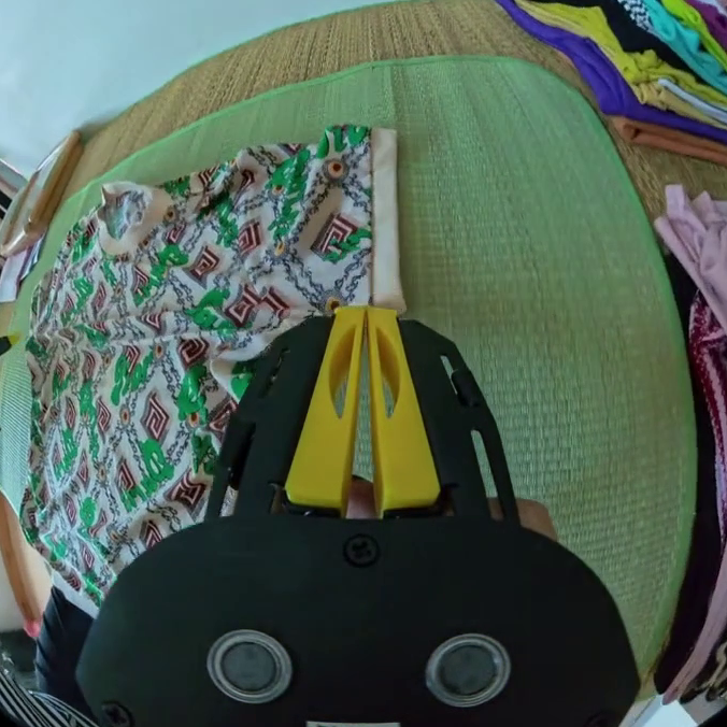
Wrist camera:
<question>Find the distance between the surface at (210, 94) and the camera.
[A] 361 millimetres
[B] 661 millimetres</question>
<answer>A</answer>
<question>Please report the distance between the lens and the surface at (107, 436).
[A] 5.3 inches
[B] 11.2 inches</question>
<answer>B</answer>
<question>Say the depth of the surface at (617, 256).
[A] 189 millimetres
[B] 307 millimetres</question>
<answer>A</answer>
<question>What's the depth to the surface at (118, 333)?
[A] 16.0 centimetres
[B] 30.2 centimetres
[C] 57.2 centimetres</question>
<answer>B</answer>
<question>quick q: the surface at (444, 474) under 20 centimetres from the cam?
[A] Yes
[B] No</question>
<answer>A</answer>
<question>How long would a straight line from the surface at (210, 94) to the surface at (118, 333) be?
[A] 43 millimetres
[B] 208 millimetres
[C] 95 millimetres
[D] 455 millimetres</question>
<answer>D</answer>
